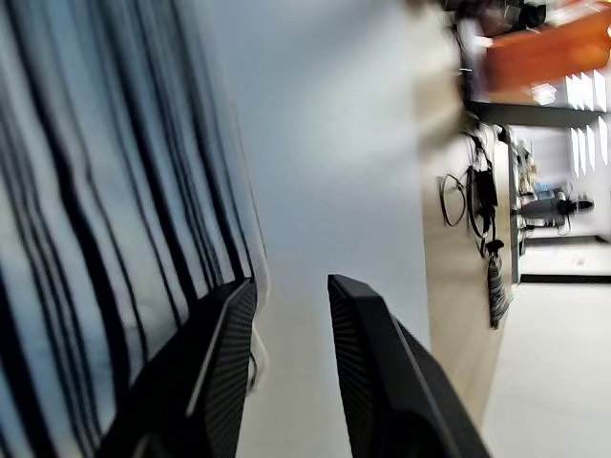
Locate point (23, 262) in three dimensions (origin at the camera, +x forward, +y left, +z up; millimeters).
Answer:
(61, 60, -3)

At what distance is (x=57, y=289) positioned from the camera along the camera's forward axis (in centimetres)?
6.6

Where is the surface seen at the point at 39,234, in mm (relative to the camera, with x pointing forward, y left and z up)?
(63, 58, 3)

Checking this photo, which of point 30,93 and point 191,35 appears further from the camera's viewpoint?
point 191,35

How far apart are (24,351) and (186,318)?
34mm

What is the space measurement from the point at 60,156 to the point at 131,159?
1.5 centimetres

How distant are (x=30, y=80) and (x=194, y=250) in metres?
0.05

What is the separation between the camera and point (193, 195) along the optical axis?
88 millimetres

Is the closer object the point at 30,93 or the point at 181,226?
the point at 30,93

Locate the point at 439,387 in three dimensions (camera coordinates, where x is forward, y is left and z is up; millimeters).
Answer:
(56, -26, -27)

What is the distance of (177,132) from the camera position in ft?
0.28

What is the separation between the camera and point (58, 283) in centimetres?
6.6

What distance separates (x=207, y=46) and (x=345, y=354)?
10.3 centimetres

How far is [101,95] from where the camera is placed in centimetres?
7.2

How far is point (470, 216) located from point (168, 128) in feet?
1.48

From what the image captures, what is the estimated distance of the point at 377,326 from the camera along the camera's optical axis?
65 mm

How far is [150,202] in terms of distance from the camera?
3.14 inches

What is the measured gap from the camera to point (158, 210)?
8.1 centimetres

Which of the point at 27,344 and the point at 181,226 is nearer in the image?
the point at 27,344

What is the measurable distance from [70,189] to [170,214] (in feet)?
0.08

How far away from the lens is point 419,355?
0.201ft
